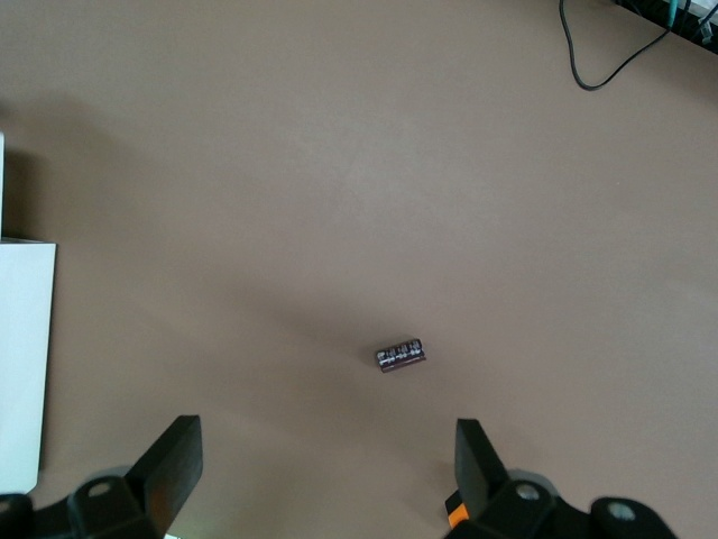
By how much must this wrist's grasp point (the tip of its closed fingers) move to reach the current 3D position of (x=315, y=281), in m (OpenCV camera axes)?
(-0.052, -0.046, 0.431)

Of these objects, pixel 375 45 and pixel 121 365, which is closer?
pixel 375 45

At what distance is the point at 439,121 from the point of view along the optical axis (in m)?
0.571

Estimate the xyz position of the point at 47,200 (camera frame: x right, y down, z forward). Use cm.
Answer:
(-43.3, -9.8, 59.2)

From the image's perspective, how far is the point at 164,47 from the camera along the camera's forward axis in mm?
569

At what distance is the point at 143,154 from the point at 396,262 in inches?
14.67

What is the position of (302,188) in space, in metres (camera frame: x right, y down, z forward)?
(-0.080, -0.111, 0.583)

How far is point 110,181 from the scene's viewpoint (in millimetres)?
588

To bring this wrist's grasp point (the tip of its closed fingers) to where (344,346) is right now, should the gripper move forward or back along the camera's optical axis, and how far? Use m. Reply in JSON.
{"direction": "forward", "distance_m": 0.438}

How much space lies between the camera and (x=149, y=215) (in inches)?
23.26

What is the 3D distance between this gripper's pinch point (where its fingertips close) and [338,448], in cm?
49.2

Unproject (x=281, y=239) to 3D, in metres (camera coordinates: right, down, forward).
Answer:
(-0.110, -0.043, 0.590)

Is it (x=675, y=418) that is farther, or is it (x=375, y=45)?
(x=675, y=418)

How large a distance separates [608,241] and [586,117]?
168 mm

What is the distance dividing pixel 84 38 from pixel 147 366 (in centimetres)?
45.0

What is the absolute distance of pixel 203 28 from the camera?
566 millimetres

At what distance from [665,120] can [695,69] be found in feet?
0.237

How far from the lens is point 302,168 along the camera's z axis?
58.0cm

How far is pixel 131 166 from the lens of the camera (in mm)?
585

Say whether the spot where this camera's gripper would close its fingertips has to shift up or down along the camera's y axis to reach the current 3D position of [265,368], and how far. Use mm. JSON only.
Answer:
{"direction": "down", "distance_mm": 77}

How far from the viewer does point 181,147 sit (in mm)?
581

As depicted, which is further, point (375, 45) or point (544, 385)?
point (544, 385)

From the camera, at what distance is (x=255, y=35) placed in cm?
56.5

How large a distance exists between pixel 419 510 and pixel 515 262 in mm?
380

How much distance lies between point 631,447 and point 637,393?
7.9cm
